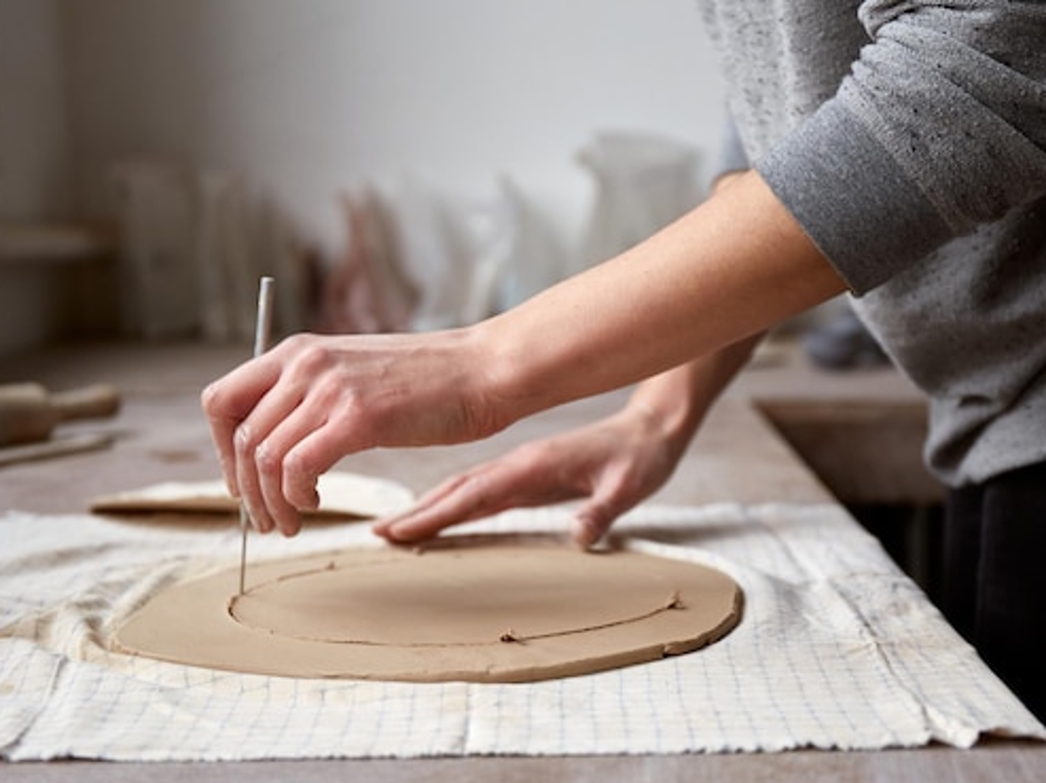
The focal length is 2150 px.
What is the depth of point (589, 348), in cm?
106.9
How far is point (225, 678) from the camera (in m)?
1.043
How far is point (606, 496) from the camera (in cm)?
134.1
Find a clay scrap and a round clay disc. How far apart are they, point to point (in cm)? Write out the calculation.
Clay scrap: at (221, 502), depth ~ 140.0 cm
Round clay disc: at (441, 612), depth ~ 114.0 cm
Gap across the image ~ 15.9 cm
Depth gap = 140.0 - 114.0 = 26.0 cm
Straight-line distance = sqrt(gap across the image**2 + depth gap**2) = sqrt(15.9**2 + 26.0**2) = 30.5 cm
